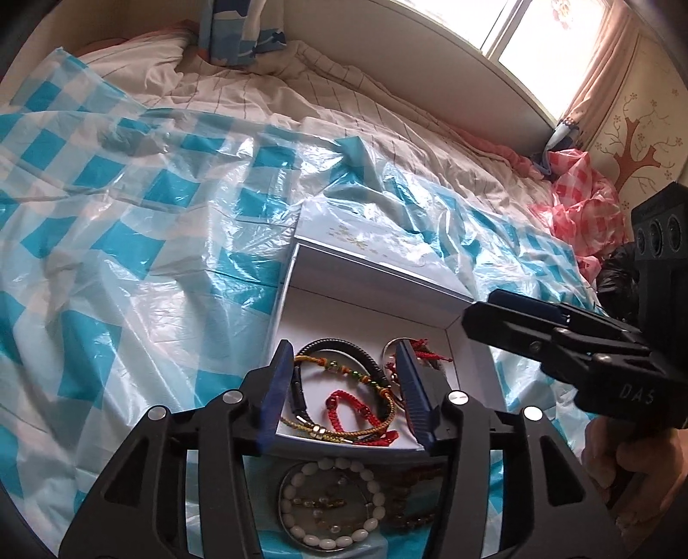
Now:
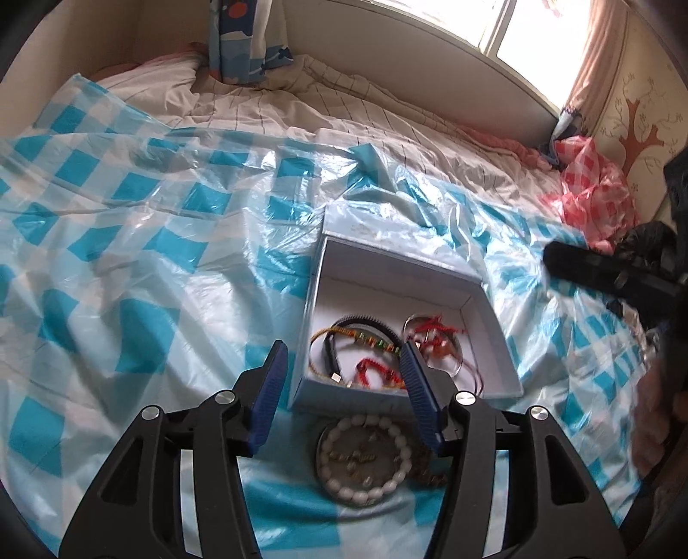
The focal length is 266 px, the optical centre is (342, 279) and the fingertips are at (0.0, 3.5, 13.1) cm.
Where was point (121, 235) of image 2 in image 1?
[74, 229]
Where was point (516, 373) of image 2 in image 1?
[504, 401]
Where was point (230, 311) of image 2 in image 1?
[181, 327]
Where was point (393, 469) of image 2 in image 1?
[364, 515]
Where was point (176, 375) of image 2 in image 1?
[115, 408]
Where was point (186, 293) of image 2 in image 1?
[132, 305]
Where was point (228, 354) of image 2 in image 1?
[176, 382]
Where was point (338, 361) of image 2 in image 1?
[304, 396]
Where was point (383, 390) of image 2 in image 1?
[353, 434]
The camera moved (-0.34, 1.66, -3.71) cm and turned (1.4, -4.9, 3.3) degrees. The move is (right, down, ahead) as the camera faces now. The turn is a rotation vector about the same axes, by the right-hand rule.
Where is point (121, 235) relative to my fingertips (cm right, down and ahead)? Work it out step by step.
Match in image 1: (74, 229)
Lens distortion: large, but it mostly cancels out here
With the camera's turn undone = (74, 229) rotated by (-1.4, 4.9, -3.3) degrees = (115, 253)
Shift in y = 253 - 235 = 18 px
Pixels from centre = 253 - 279 = -26 px
Depth = (focal length · move down - pixels from centre · move ahead) / shift = (266 · 1.66 - (-26) · (-3.71)) / 18 = (441.56 - 96.46) / 18 = 345.1 / 18 = 19.2 cm
Right of the camera ≈ -21.9 cm
Down from the camera ≈ -4.4 cm
From the fingertips = (right, down, depth) - fingertips = (-21.9, -4.4, 19.2) - (0.0, 3.5, 13.1) = (-21.9, -7.9, 6.1) cm
Would closing now pinch that exact spot? no
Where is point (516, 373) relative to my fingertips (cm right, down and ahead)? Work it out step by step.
Match in image 1: (504, 401)
Lens distortion: too large to triangulate
Depth ≈ 17.9 cm
Right of the camera ≈ 14.8 cm
Down from the camera ≈ 7.9 cm
From the fingertips = (right, down, depth) - fingertips = (14.8, 7.9, 17.9) - (0.0, 3.5, 13.1) = (14.8, 4.4, 4.8) cm
Would closing now pinch that exact spot? no
